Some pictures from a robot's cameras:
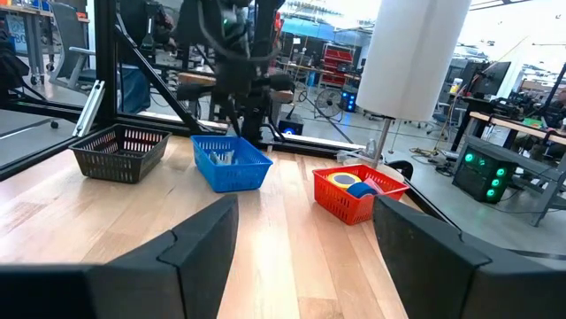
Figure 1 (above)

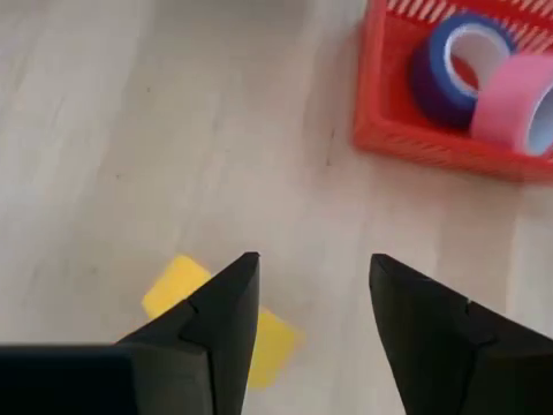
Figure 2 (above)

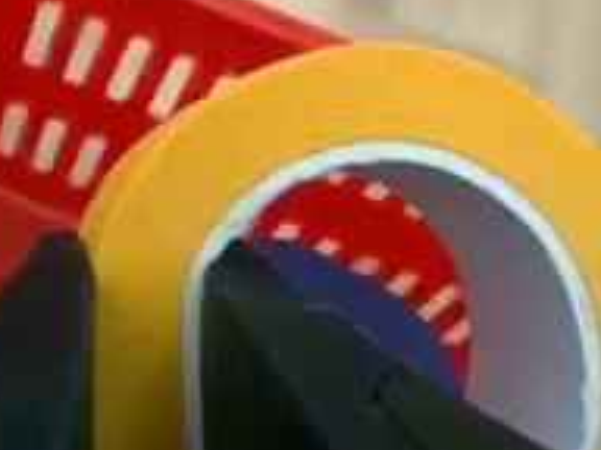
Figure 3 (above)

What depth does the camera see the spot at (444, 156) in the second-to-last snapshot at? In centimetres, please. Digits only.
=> 19
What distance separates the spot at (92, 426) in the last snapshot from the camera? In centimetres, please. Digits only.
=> 9
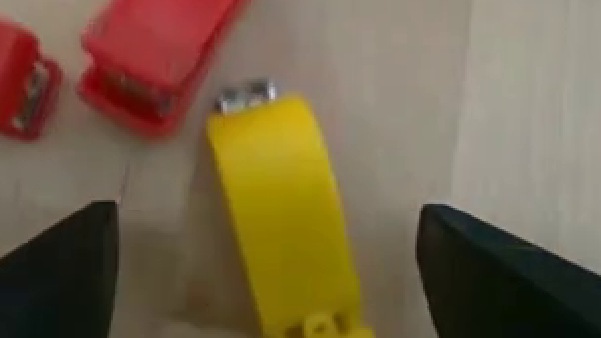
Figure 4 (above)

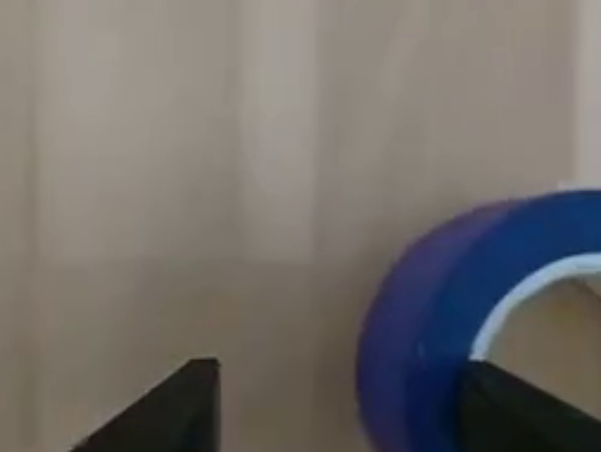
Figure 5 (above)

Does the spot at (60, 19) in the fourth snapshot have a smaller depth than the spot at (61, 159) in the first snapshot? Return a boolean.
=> true
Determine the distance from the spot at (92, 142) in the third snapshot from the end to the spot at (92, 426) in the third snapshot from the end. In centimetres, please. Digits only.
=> 8
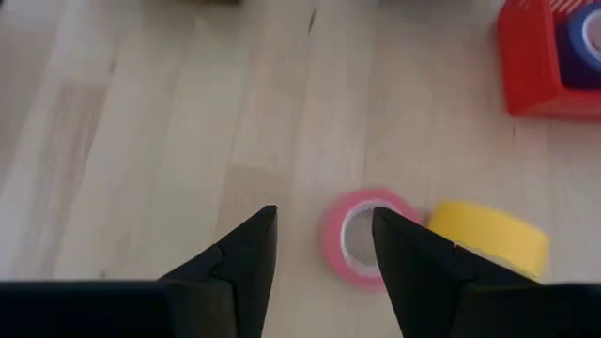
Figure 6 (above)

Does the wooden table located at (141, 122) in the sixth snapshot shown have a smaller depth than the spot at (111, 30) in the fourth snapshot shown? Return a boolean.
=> false
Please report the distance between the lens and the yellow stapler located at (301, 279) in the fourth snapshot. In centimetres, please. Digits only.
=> 10
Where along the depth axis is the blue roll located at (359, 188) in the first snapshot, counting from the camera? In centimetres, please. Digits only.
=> 46
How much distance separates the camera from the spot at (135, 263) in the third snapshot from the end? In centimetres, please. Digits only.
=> 11
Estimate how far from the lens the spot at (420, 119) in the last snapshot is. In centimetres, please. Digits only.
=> 22
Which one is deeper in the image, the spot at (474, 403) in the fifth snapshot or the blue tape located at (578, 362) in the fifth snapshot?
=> blue tape located at (578, 362) in the fifth snapshot
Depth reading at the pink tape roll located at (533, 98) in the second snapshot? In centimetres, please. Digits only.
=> 18
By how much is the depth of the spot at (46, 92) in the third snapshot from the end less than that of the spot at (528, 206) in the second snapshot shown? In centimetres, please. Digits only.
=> 11
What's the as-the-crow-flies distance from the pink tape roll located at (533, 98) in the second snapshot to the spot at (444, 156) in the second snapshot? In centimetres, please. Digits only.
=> 5
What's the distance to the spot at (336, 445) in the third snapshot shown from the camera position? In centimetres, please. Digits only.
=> 7
